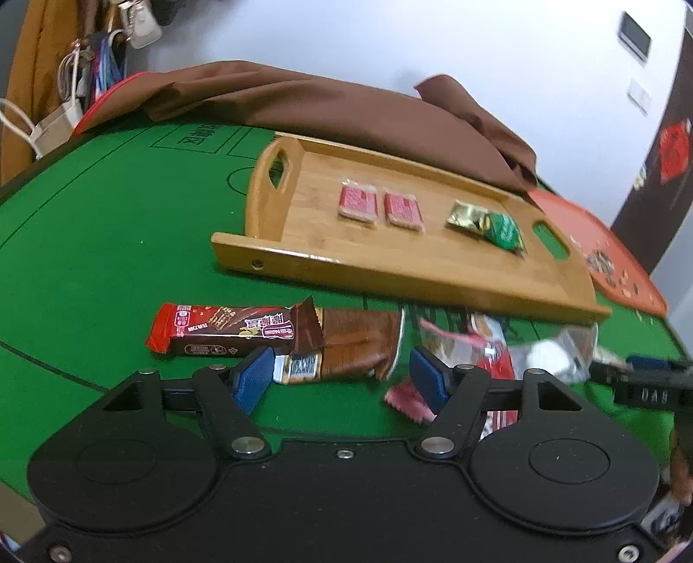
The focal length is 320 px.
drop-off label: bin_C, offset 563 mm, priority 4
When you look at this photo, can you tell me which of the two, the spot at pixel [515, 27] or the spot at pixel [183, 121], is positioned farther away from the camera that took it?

The spot at pixel [515, 27]

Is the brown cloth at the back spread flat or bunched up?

Bunched up

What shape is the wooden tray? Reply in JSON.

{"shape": "rectangular"}

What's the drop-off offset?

The drop-off offset is 563 mm.

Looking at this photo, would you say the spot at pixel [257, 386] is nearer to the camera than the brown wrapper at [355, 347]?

Yes

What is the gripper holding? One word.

Nothing

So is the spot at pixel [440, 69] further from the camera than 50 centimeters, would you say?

Yes

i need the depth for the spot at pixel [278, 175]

About 33.3 centimeters

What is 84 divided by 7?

84 divided by 7 is 12.

